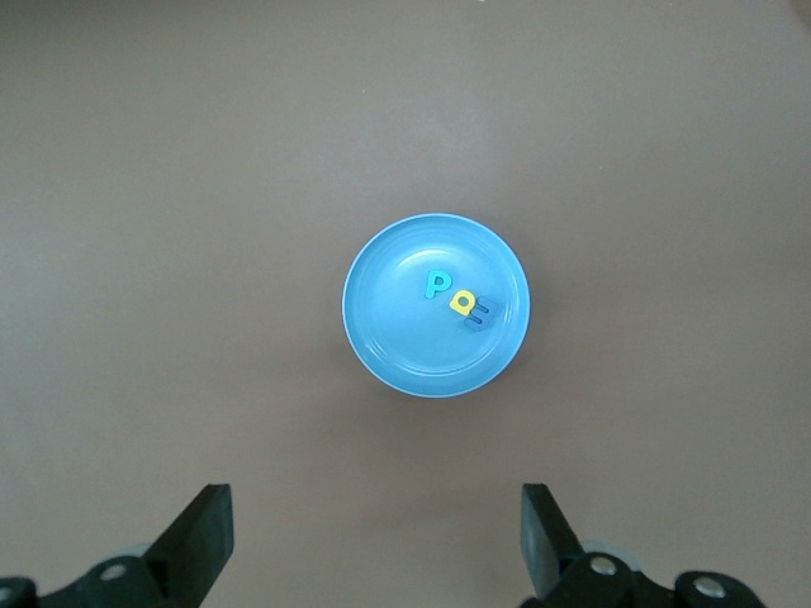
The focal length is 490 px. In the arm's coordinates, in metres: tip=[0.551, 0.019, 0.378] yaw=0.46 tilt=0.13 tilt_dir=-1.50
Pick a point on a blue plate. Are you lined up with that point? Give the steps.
Blue plate: pixel (435, 290)
Spot straight below the gripper: (416, 295)
Offset right in the image ≈ 0.020 m
Offset up in the image ≈ 0.005 m
Image right, in the arm's axes = (cos(yaw), sin(yaw)) = (cos(0.46), sin(0.46)) = (0.896, 0.444)
Image up, in the arm's axes = (-sin(yaw), cos(yaw)) = (-0.444, 0.896)
Move = offset right * image right + offset up * image up = 0.020 * (0.896, 0.444) + 0.005 * (-0.444, 0.896) = (0.016, 0.013) m
Target = tip + move = (0.551, 0.019) + (0.016, 0.013) = (0.567, 0.032) m
Distance to move = sqrt(0.016^2 + 0.013^2) = 0.021 m
Lined up (within 0.02 m)? 0.021 >= 0.02, so no
